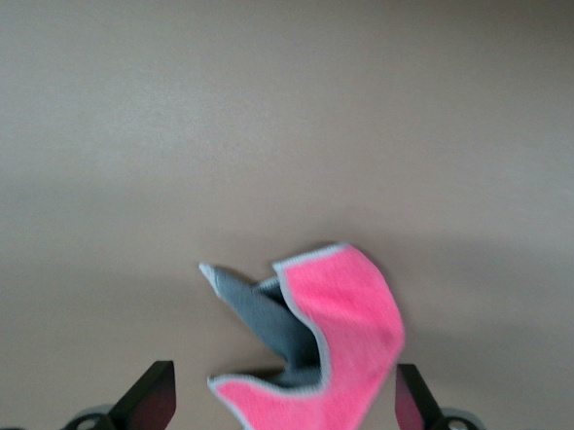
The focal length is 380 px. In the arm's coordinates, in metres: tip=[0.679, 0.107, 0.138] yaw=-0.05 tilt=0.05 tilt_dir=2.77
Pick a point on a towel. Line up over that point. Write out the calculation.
Towel: pixel (327, 315)
Where the gripper would land: (304, 299)
Error right in the image ≈ 0.017 m
Error up in the image ≈ -0.011 m
Image right, in the arm's axes = (cos(yaw), sin(yaw)) = (cos(-0.05), sin(-0.05)) = (0.999, -0.050)
Image up, in the arm's axes = (-sin(yaw), cos(yaw)) = (0.050, 0.999)
Move = error right * image right + error up * image up = 0.017 * (0.999, -0.050) + (-0.011) * (0.050, 0.999) = (0.016, -0.012) m
New position = tip + move = (0.679, 0.107) + (0.016, -0.012) = (0.695, 0.095) m
Length of the move = sqrt(0.016^2 + (-0.012)^2) = 0.02000 m
Lined up already (within 0.02 m)? 0.02000 >= 0.02, so no
